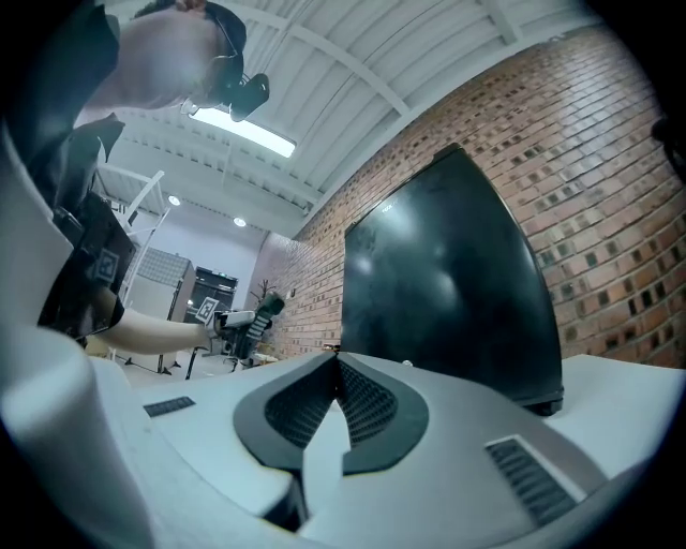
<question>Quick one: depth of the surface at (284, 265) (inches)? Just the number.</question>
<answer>97.3</answer>
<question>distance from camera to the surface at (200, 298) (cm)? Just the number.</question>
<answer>476.4</answer>
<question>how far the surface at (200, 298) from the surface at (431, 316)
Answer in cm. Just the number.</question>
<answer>698.9</answer>
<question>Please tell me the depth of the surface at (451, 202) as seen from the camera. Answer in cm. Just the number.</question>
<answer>24.1</answer>
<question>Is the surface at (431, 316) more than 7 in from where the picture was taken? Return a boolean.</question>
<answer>true</answer>
